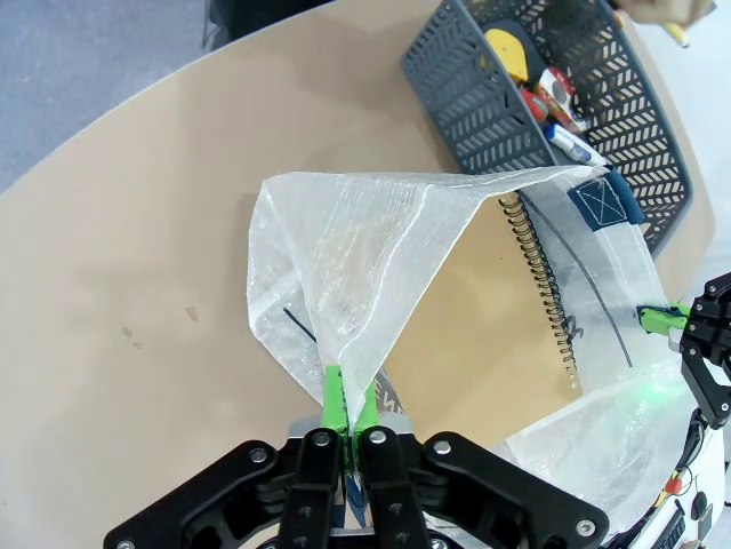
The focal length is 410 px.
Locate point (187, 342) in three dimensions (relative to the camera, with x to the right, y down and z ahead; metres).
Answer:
(-0.148, 0.052, 0.322)

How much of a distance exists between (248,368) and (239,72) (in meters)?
0.264

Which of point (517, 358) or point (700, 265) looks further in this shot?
point (700, 265)

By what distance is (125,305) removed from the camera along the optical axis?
0.304m

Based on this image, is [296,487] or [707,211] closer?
[296,487]

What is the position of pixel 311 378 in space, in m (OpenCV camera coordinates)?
(-0.046, 0.083, 0.344)

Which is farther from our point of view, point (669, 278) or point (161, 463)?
point (669, 278)

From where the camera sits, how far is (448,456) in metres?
0.095

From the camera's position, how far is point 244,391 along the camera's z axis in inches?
13.31

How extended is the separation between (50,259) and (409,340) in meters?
0.303

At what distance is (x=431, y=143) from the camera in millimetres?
397

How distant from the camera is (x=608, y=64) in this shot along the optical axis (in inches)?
14.82

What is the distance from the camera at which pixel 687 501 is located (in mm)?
671

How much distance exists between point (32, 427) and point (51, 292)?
0.128 meters

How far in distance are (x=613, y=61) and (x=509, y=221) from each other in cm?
29.4

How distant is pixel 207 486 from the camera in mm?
83

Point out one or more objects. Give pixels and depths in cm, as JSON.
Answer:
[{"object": "tan notebook", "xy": [480, 332], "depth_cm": 28.3}]

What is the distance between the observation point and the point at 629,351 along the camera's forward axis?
0.966 feet
